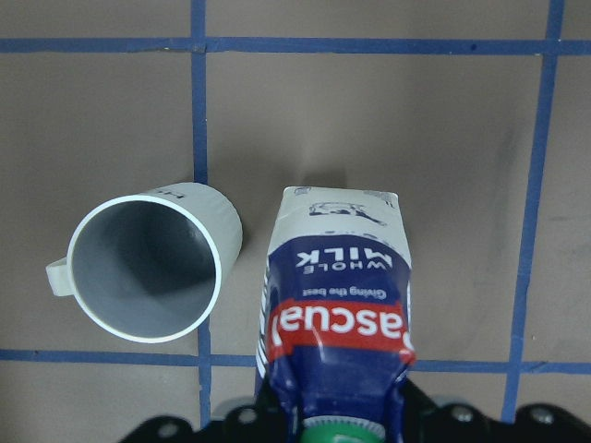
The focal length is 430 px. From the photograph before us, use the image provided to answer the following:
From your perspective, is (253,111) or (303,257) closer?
(303,257)

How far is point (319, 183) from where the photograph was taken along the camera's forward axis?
12.26 inches

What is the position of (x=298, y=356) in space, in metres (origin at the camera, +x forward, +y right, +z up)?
(0.129, 0.000, -0.041)

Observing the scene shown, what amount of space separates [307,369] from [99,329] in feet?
0.885

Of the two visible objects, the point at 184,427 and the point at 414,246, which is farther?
the point at 414,246

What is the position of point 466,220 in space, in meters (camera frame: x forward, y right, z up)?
(0.313, 0.123, 0.001)

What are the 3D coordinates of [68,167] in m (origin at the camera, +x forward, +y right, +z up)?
(0.315, -0.168, 0.040)

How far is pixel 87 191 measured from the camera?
1.044 feet

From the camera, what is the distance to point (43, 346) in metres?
0.344

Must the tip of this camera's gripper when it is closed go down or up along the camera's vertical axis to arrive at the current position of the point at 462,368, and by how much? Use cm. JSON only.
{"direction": "down", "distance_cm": 5.8}

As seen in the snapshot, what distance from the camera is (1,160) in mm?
315

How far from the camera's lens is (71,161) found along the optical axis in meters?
0.314

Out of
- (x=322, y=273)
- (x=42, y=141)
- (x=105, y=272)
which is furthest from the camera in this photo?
(x=42, y=141)

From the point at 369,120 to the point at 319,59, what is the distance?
5.4 cm

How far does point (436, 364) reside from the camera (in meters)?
0.336

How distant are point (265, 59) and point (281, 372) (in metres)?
0.231

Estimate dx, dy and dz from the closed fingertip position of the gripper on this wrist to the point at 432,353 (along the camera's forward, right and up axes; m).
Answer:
(0.174, 0.094, -0.046)

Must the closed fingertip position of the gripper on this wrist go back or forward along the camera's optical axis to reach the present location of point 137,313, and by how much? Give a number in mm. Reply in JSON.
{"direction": "forward", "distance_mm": 96}

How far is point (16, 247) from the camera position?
0.328 meters

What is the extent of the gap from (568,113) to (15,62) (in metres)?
0.389

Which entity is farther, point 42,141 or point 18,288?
point 18,288

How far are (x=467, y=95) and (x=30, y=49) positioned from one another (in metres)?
0.306

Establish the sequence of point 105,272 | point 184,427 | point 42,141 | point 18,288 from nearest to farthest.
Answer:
point 184,427, point 105,272, point 42,141, point 18,288

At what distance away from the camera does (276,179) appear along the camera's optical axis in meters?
0.312

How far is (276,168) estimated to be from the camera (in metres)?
0.310

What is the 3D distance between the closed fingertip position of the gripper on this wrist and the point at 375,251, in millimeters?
50

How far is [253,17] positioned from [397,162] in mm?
141
